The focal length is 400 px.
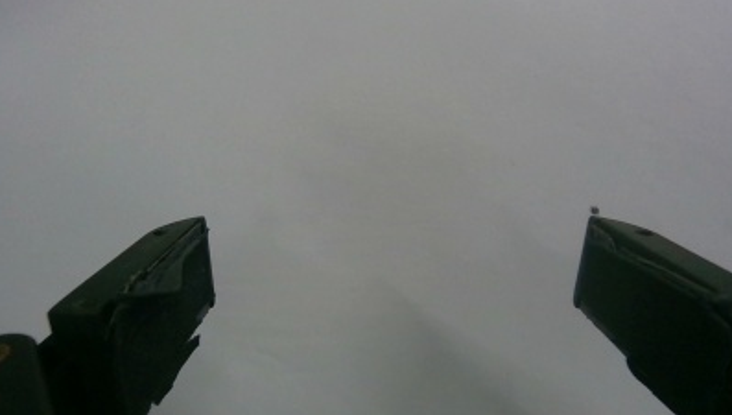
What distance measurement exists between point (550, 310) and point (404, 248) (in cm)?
5.8

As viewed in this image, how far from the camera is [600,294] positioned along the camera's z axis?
84 mm

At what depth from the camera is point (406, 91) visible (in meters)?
0.204

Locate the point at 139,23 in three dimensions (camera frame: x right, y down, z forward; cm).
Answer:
(-13.3, -10.8, 23.1)

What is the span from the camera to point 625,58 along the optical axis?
217 mm

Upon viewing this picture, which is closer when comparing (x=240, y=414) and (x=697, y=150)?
(x=240, y=414)

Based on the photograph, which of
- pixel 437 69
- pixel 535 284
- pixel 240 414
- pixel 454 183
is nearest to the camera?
pixel 240 414

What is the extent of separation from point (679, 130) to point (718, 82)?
4.7 cm

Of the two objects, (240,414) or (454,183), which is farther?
(454,183)

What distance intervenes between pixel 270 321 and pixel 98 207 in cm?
9.3

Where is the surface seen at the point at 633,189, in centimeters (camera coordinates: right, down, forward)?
(11.5, -0.8, 17.3)

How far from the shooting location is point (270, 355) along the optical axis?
13.7 centimetres

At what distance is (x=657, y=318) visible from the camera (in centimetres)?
7.0

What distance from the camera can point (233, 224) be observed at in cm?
16.4

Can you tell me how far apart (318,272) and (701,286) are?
11.5 cm

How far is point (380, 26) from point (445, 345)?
7.04 inches

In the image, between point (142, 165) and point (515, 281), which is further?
point (142, 165)

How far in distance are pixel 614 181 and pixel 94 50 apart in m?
0.272

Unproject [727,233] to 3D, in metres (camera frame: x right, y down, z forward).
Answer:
(0.145, 0.010, 0.163)

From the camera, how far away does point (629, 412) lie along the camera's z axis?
5.16 inches

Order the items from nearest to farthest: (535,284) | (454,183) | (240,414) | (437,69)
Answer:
(240,414)
(535,284)
(454,183)
(437,69)

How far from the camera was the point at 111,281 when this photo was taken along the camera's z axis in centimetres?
6.3

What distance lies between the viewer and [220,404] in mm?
129
